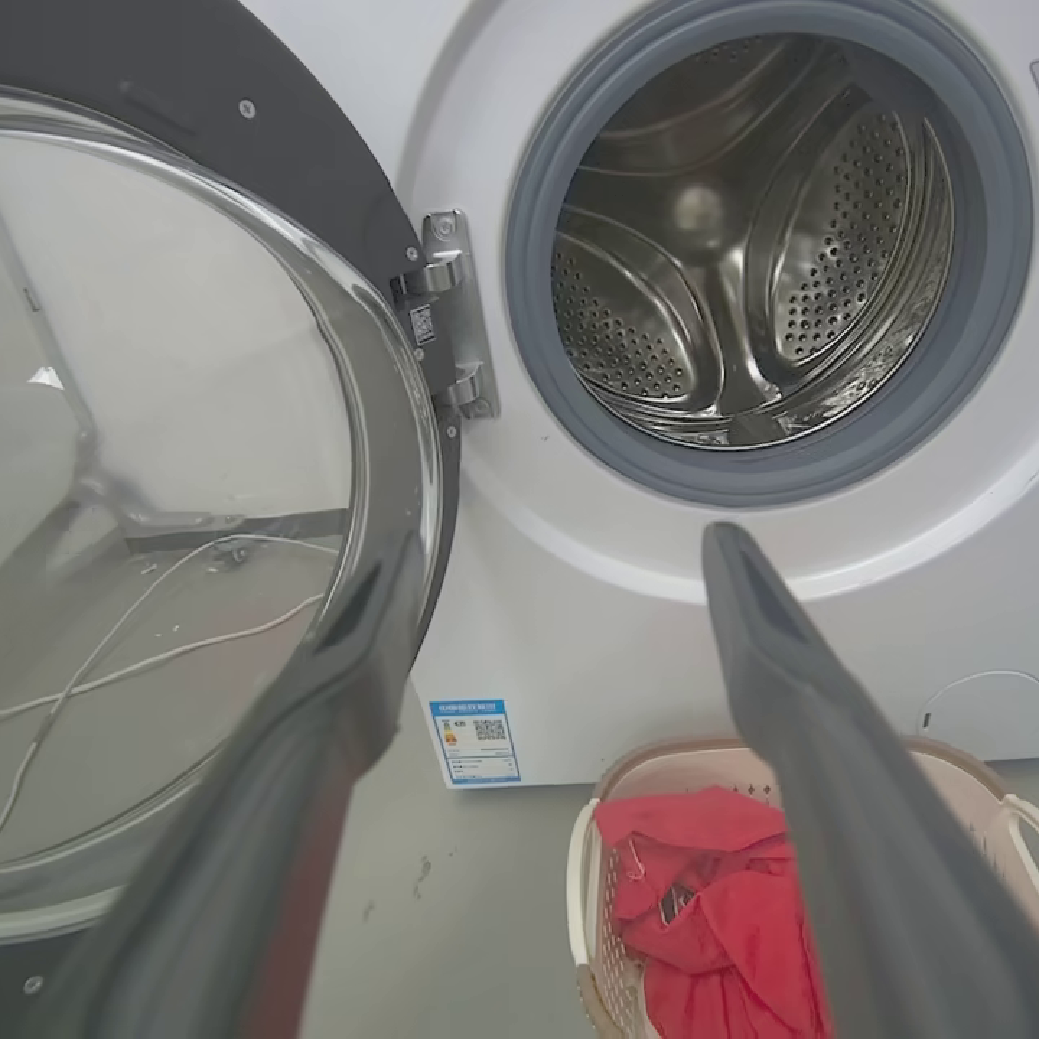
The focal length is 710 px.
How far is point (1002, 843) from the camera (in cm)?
46.7
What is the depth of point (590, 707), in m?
0.624
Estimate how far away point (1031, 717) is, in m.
0.616
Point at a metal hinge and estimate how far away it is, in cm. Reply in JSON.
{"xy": [436, 290], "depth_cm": 43.6}
